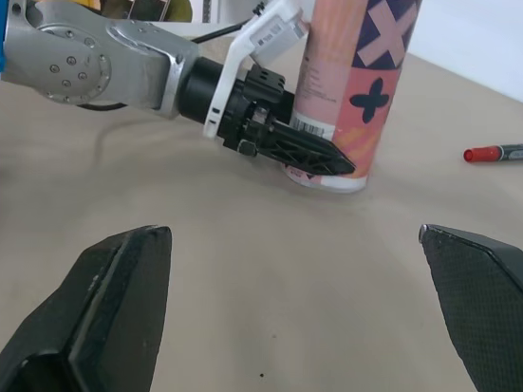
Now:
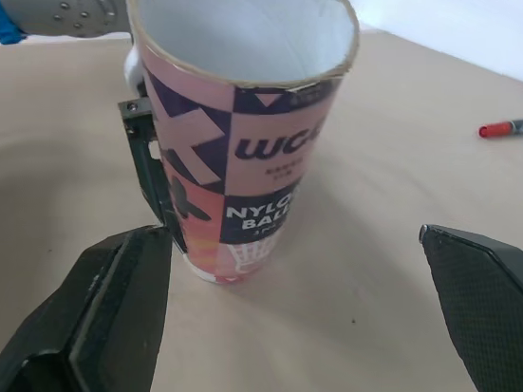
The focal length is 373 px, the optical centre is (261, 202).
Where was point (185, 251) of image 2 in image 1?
hidden
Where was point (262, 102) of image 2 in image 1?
moved
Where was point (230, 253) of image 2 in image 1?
hidden
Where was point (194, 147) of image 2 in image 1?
moved
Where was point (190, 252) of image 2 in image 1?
hidden
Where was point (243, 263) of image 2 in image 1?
hidden
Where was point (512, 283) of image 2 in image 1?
on the gripper
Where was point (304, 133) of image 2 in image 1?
moved
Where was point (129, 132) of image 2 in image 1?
moved
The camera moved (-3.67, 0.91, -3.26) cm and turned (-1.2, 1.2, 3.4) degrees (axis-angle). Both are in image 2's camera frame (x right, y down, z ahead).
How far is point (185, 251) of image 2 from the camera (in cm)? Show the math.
Same point in image 1: hidden, so can't triangulate
Depth ~ 20.6 cm
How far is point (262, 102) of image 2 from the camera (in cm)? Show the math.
Same point in image 1: it moved, so can't triangulate
Depth ~ 10.5 cm
